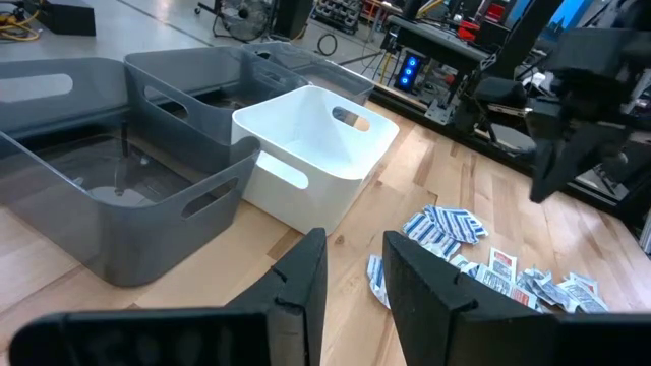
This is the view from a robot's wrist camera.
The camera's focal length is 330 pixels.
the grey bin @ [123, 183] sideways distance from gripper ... left: 21.7 centimeters
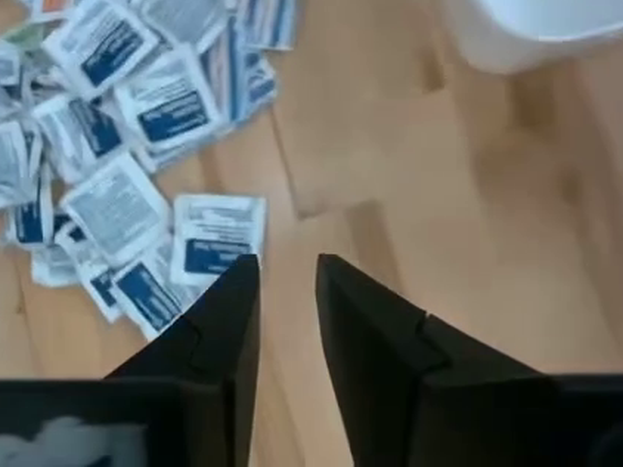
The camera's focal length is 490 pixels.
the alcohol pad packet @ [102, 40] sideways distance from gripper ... left: 9.3 centimeters
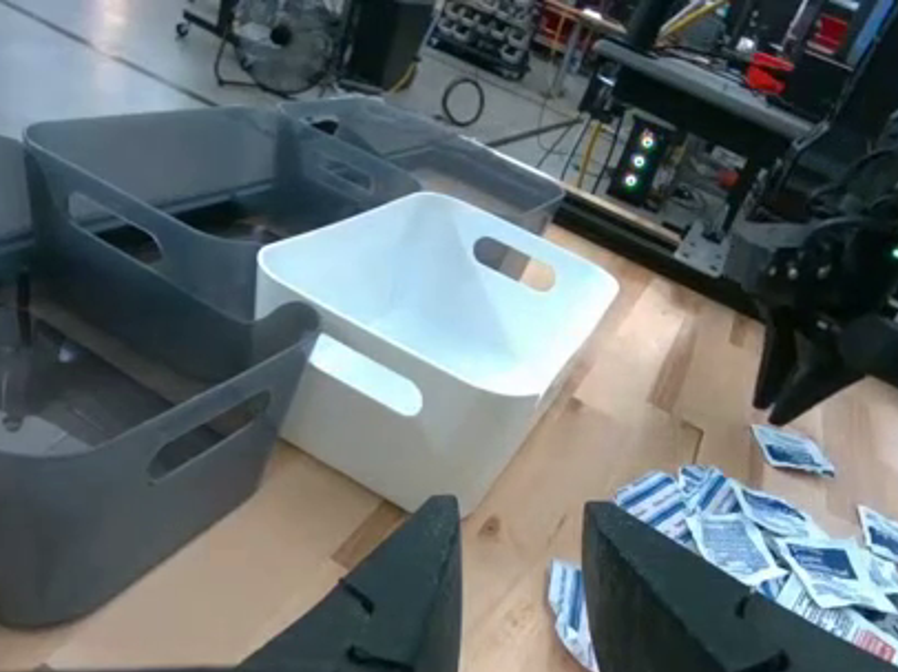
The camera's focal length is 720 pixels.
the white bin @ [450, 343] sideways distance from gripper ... left: 2.1 centimeters
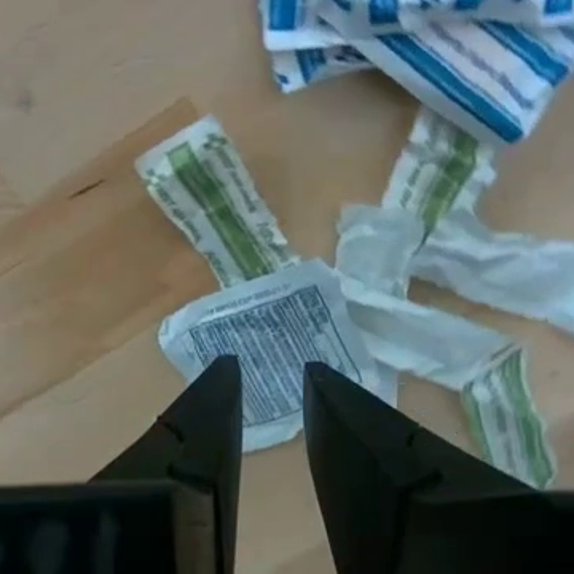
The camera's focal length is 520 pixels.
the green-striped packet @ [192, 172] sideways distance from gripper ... left: 2.0 centimeters
